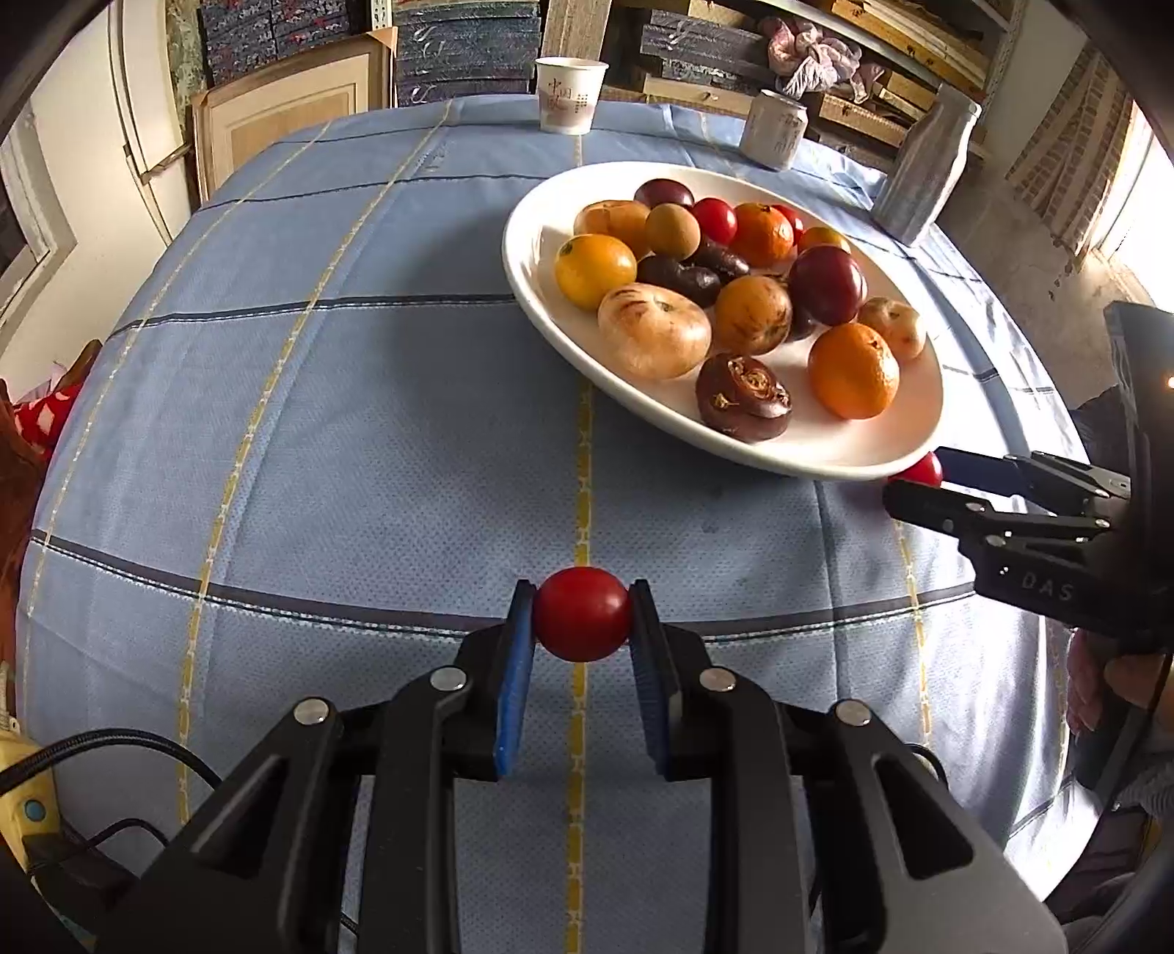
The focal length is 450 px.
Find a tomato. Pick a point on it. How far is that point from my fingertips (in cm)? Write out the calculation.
Where the fingertips would meet: pixel (579, 601), depth ≈ 13.1 cm
Tomato: pixel (580, 604), depth ≈ 10.7 cm
Forward = object depth − fingertip depth = 10.7 − 13.1 = -2.4 cm
Right of the fingertips ≈ 0.0 cm
Down from the fingertips ≈ -0.5 cm
Total distance = √(forward² + right² + down²) = √((-2.4)² + 0.0² + (-0.5)²) = 2.5 cm
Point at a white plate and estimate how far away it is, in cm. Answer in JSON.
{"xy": [817, 445], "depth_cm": 18.2}
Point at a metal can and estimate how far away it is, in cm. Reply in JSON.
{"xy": [776, 124], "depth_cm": 32.7}
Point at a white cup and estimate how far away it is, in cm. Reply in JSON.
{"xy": [569, 107], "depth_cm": 33.0}
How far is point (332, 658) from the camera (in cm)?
13.2
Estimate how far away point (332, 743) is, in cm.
5.9
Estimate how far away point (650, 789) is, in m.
0.124
